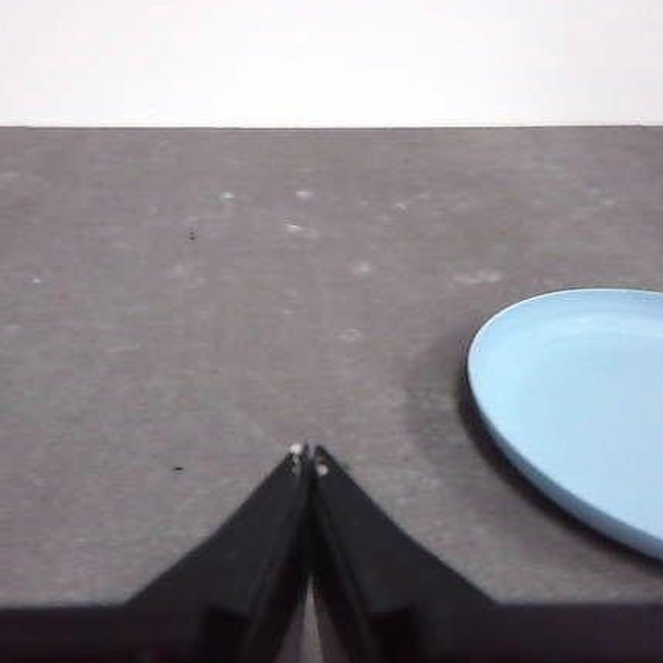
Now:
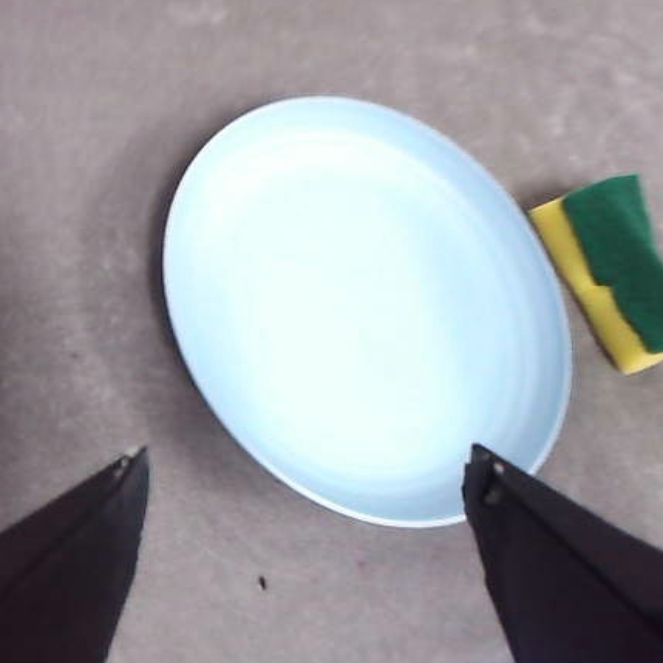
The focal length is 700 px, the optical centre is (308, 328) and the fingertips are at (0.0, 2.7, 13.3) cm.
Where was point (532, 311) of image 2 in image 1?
out of view
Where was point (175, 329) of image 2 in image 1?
[493, 434]
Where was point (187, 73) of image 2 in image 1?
[474, 306]
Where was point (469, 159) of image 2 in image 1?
out of view
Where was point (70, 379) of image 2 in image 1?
[403, 472]
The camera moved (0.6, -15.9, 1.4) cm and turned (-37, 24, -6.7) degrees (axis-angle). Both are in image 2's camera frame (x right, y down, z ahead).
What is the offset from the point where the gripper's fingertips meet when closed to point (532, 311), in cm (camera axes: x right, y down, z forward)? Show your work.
Same point in image 1: out of view, so can't triangulate
Estimated depth: about 34.8 cm
Right of the camera = (x - centre x) * depth / focal length = (532 - 308) * 34.8 / 700 = 11.1 cm
Down from the camera = (y - centre y) * depth / focal length = (311 - 328) * 34.8 / 700 = -0.8 cm
Offset = (right, down, depth) - fingertips = (11.1, -0.8, 34.8) - (0.0, 2.7, 13.3) = (11.1, -3.5, 21.5) cm
Is that point where the fingertips would close? no
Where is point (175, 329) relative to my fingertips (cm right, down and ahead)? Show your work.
Same point in image 1: (493, 434)
Lens distortion: small
Corrected for the turn = (493, 434) rotated by (37, -24, 6.7) degrees = (203, -49)
Shift in y = -49 - 329 = -378 px
Pixels from centre = -49 - 328 = -377 px
Depth = (focal length * move down - pixels from centre * move ahead) / shift = (700 * (-15.9) - (-377) * 1.4) / (-378) = (-11130 - (-527.8)) / (-378) = -10602.2 / (-378) = 28.0 cm
Right of the camera = (x - centre x) * depth / focal length = (175 - 308) * 28.0 / 700 = -5.3 cm
Down from the camera = (y - centre y) * depth / focal length = (329 - 328) * 28.0 / 700 = 0.0 cm
Offset = (right, down, depth) - fingertips = (-5.3, 0.0, 28.0) - (0.0, 2.7, 13.3) = (-5.3, -2.7, 14.7) cm
Is that point where the fingertips would close? no
